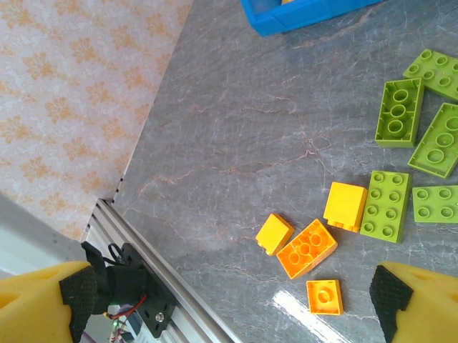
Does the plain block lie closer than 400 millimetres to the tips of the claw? yep
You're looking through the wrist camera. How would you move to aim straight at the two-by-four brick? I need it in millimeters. 164 millimetres right; 2 millimetres up
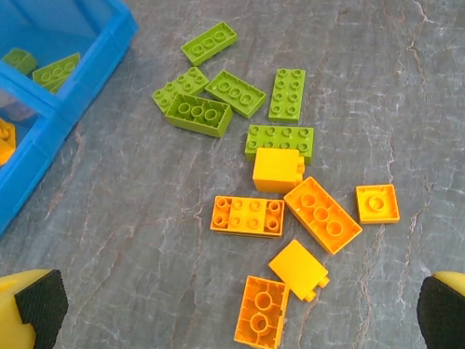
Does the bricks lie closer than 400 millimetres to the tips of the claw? yep
